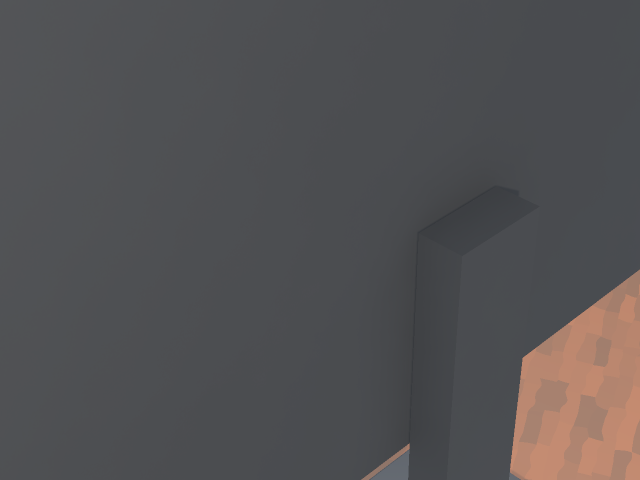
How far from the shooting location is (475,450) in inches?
22.78

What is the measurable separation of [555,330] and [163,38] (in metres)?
0.364

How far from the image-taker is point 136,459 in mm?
433

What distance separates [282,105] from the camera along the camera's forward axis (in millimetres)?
411

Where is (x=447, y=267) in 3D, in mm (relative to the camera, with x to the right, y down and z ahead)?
(56, 12, 501)

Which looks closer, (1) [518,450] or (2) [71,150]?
(2) [71,150]

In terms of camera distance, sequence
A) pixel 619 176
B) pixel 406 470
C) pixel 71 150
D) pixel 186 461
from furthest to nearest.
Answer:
pixel 406 470 → pixel 619 176 → pixel 186 461 → pixel 71 150

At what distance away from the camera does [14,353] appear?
36.8 cm

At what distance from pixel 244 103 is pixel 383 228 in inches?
4.48

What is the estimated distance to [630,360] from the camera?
859mm

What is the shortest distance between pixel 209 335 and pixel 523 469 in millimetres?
397

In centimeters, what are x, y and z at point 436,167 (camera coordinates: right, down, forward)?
(5.1, -3.2, 49.8)

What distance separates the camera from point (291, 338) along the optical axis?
47.3cm

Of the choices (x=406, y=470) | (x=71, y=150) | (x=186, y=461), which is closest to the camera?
(x=71, y=150)

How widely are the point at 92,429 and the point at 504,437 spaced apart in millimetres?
261

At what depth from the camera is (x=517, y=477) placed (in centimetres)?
75.2

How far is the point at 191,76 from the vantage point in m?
0.374

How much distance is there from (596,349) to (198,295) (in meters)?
0.521

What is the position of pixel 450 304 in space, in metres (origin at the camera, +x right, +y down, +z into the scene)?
(0.058, 0.029, 0.510)

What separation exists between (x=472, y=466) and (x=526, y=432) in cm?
22.5

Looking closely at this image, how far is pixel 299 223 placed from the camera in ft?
1.462

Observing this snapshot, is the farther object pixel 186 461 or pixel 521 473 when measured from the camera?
pixel 521 473
